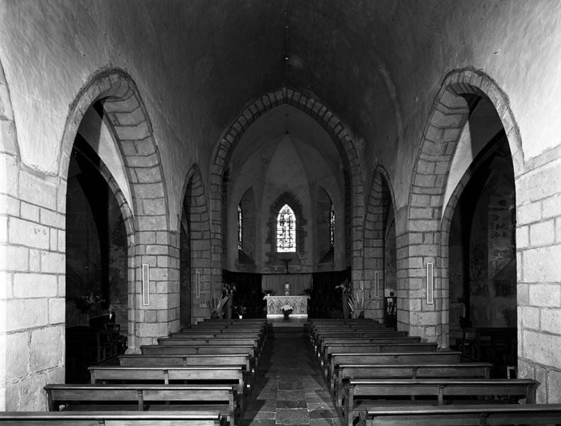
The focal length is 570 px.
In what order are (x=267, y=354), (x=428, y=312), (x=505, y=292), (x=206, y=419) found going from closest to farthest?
1. (x=206, y=419)
2. (x=428, y=312)
3. (x=267, y=354)
4. (x=505, y=292)

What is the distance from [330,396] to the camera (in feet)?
26.1

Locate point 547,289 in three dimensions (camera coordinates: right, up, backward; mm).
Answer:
(2495, -713, -5297)

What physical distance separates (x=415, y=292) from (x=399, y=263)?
0.95 meters

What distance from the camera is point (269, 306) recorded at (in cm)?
2062

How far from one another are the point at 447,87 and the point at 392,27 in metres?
1.91

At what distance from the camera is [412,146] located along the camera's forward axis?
10453 mm

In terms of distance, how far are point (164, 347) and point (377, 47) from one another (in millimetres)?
6575

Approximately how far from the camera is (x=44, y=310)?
525 centimetres

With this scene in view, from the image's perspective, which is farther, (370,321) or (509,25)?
(370,321)

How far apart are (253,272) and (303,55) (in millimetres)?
11147

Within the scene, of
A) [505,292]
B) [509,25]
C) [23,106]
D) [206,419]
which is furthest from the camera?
[505,292]

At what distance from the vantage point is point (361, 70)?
1195cm

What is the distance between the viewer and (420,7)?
8.38 metres

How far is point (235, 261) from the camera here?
2181cm

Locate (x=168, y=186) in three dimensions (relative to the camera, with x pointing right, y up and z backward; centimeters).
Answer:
(-208, 49, -1051)

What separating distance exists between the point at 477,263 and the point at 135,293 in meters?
9.87

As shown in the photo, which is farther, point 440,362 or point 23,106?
point 440,362

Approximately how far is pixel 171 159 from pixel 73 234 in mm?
6190

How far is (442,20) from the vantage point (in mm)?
7984

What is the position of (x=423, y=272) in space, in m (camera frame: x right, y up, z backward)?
(2.70, -1.12, -10.66)

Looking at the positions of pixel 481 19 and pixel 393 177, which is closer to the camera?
pixel 481 19

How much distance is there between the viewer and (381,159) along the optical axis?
529 inches
